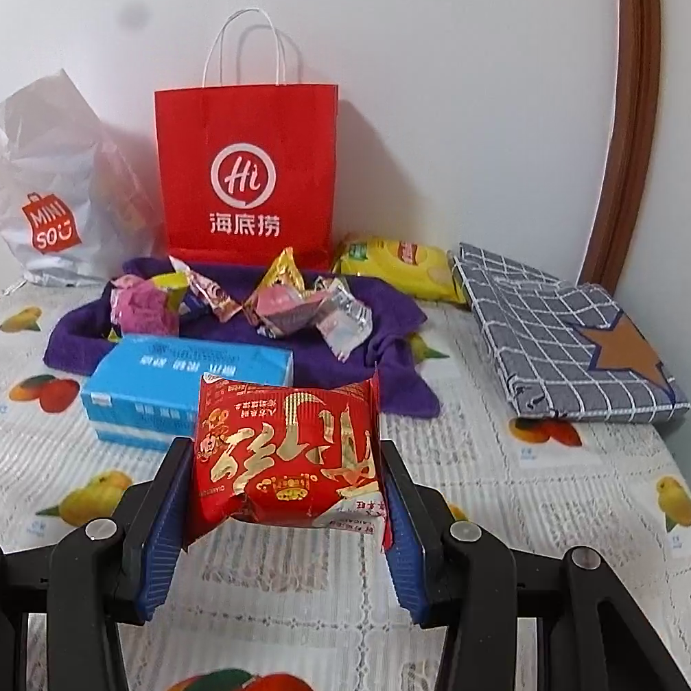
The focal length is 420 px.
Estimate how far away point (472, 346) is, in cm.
46.1
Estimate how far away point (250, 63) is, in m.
0.499
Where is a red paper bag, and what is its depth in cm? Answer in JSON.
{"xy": [246, 158], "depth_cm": 48.3}
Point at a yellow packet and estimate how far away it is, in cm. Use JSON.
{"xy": [418, 270], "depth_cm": 54.9}
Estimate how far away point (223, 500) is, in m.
0.090
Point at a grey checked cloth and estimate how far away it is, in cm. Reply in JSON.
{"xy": [555, 337], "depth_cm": 44.0}
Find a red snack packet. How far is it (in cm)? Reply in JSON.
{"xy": [280, 455], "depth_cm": 9.5}
